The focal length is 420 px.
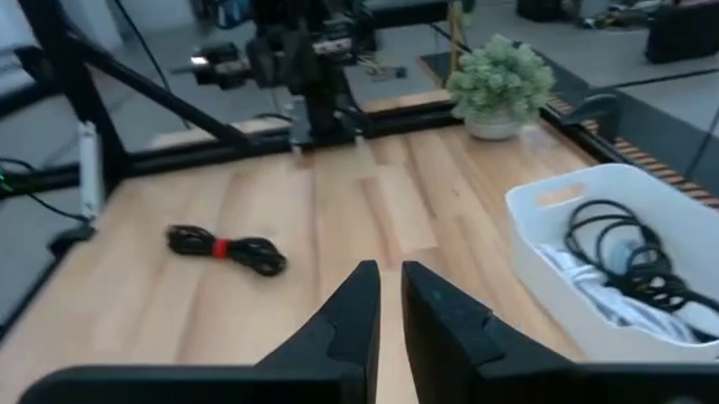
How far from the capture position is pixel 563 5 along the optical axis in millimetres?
4478

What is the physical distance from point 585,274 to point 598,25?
4.979 metres

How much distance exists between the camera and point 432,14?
1.078m

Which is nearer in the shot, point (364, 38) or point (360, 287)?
point (360, 287)

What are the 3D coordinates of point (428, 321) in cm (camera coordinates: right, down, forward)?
(1.3, 2.3, 8.1)

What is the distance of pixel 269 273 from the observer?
448mm

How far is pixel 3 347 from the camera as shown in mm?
397

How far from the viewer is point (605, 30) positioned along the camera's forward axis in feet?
13.907

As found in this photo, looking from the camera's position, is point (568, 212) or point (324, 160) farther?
point (324, 160)

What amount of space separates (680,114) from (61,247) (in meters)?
3.320

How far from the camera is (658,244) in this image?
385mm

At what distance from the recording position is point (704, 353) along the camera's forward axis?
25.0 cm

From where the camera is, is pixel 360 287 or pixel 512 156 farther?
pixel 512 156

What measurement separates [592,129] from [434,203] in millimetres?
300

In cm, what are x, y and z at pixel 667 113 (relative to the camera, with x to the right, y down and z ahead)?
(199.5, -57.2, 270.9)

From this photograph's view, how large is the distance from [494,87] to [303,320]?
0.404m

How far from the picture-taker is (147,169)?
0.680m
